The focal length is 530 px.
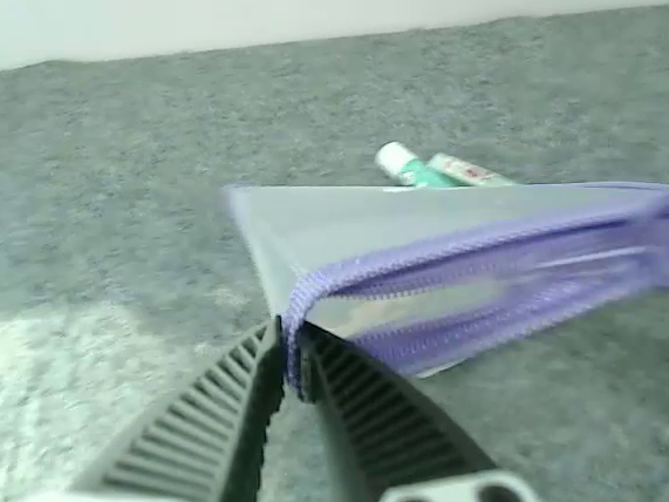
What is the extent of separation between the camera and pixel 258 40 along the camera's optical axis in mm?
461

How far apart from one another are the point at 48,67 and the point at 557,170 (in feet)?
1.310

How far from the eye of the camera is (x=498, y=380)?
0.862 ft

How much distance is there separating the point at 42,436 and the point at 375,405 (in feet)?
0.675

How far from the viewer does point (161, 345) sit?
0.269m

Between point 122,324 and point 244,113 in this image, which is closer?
point 122,324

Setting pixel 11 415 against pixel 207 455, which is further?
pixel 11 415

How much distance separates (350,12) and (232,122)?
0.538 feet

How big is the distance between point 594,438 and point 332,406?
20.0 cm

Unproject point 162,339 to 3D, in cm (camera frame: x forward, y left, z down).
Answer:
(27.2, 8.9, 4.5)

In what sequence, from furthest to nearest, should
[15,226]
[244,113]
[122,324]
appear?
1. [244,113]
2. [15,226]
3. [122,324]

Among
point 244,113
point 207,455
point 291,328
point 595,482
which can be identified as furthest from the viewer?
point 244,113

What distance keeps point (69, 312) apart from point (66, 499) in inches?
9.12

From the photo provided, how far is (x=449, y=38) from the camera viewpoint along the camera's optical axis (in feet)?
1.579

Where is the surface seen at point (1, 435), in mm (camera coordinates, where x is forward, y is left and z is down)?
(237, 150, 83)

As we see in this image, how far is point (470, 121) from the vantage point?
400 millimetres

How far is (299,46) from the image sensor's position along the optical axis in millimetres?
463

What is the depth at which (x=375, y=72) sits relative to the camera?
1.445 ft

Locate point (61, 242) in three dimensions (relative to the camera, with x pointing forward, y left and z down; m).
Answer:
(0.310, 0.160, -0.005)

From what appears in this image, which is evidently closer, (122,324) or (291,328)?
(291,328)

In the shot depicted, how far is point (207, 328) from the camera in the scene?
0.905ft

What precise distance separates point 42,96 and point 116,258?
18.3 centimetres

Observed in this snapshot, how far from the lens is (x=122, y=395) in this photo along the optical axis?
0.251 meters
